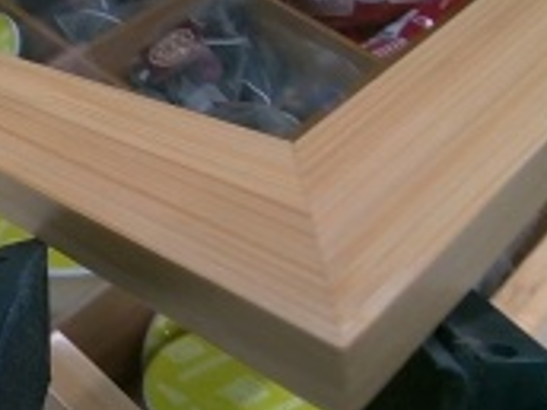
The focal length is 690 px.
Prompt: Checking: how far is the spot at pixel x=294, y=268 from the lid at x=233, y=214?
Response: 11 mm.

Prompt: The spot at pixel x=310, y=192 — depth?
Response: 80 mm.

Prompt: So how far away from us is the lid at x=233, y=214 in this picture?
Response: 79 mm.

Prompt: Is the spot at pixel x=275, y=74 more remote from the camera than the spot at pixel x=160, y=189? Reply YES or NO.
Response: YES.

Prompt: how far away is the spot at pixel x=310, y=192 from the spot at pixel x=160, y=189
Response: 18 mm.

